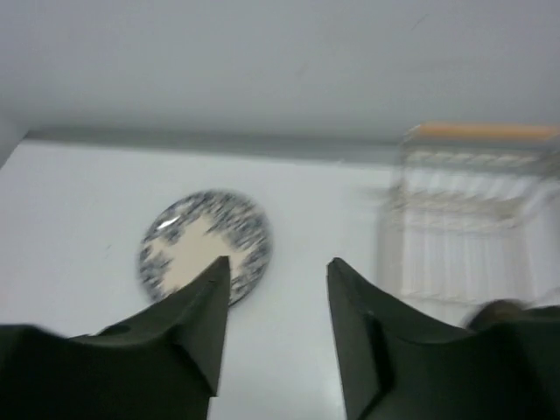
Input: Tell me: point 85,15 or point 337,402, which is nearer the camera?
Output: Point 337,402 is closest.
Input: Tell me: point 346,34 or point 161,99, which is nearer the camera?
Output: Point 346,34 is closest.
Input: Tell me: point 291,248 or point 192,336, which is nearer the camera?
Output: Point 192,336 is closest.
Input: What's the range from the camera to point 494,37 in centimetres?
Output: I'd say 44.6 cm.
